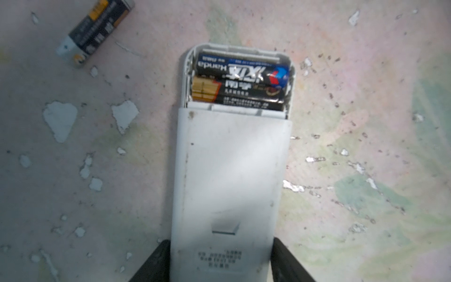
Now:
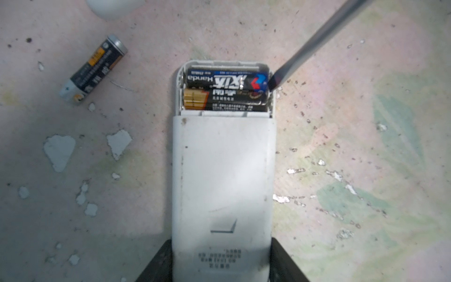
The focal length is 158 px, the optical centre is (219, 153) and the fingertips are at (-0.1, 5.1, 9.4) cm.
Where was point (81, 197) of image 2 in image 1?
[85, 170]
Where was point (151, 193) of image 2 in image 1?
[158, 172]
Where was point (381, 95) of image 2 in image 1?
[425, 80]
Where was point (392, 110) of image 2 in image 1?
[433, 99]
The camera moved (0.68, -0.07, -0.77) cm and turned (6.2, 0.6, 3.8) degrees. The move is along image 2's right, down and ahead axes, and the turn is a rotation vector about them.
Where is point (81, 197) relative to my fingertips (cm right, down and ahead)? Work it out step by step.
Same point in image 1: (85, 170)
Lens distortion: small
With the camera's turn undone = (85, 170) rotated by (-6.2, -0.6, -3.8) degrees = (81, 197)
Shift in x = 81 - 81 = 0 px, too small to triangulate
Depth ≈ 9.6 cm
Right of the camera ≈ -8.4 cm
Down from the camera ≈ 2.4 cm
Offset = (right, down, depth) - fingertips = (-8.4, 2.4, 9.6) - (-0.1, 5.1, 9.4) = (-8.3, -2.7, 0.2) cm
If I closed now, would that point be between the fingertips? no
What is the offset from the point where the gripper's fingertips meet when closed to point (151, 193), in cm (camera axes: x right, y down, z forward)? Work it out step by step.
Same point in image 1: (158, 172)
Lens distortion: small
With the camera's turn undone = (158, 172) rotated by (-6.2, -0.6, -3.8) degrees = (157, 194)
Shift in x = 157 - 151 = 6 px, too small to triangulate
Depth ≈ 9.7 cm
Right of the camera ≈ -4.2 cm
Down from the camera ≈ 2.3 cm
Offset = (right, down, depth) - fingertips = (-4.2, 2.3, 9.7) - (-0.1, 5.1, 9.4) = (-4.1, -2.8, 0.3) cm
If I closed now, would that point be between the fingertips? no
